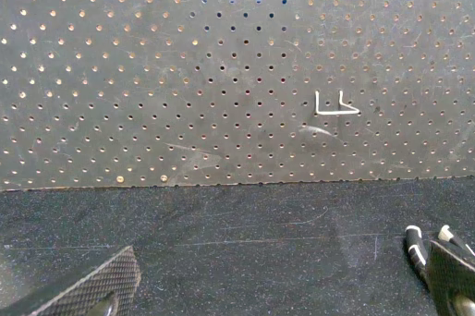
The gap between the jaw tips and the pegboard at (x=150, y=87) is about 27.8 centimeters.
